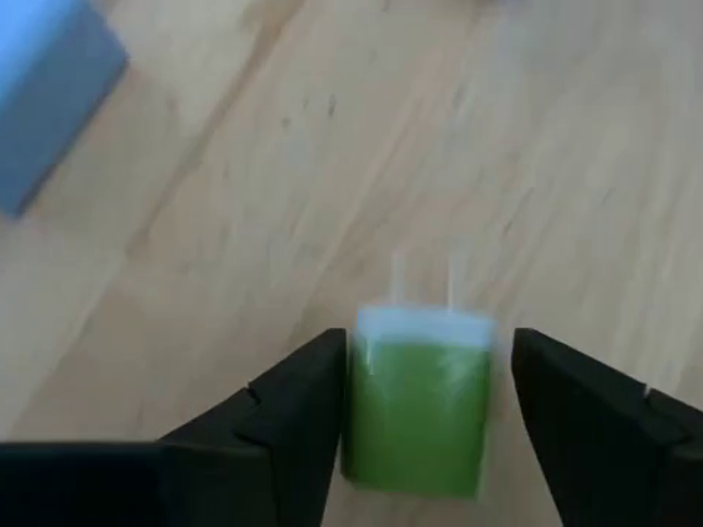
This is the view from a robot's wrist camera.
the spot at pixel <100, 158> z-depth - 13.3 centimetres
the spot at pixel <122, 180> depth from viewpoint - 13.1 centimetres
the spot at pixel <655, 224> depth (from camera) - 12.6 centimetres
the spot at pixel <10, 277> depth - 12.5 centimetres
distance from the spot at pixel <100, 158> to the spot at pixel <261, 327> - 6.4 centimetres
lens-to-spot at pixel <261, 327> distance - 12.1 centimetres
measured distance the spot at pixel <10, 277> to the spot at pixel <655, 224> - 17.0 centimetres
